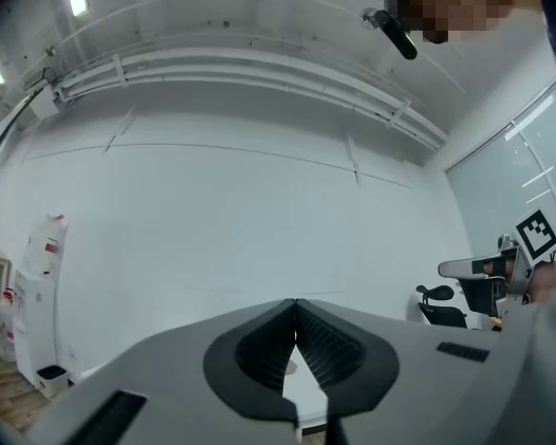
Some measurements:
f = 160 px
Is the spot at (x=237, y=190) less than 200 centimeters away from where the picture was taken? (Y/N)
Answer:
Y.
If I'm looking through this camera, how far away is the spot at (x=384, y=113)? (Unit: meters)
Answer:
The spot at (x=384, y=113) sits about 1.313 meters away.
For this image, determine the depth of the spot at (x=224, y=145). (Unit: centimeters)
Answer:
About 126.9 centimeters.
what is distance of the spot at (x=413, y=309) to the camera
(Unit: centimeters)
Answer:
100.6 centimeters.
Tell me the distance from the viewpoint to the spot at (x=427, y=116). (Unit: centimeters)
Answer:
The spot at (x=427, y=116) sits about 153.8 centimeters away.
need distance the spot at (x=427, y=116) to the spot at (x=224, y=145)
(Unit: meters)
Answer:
Roughly 2.857 meters.
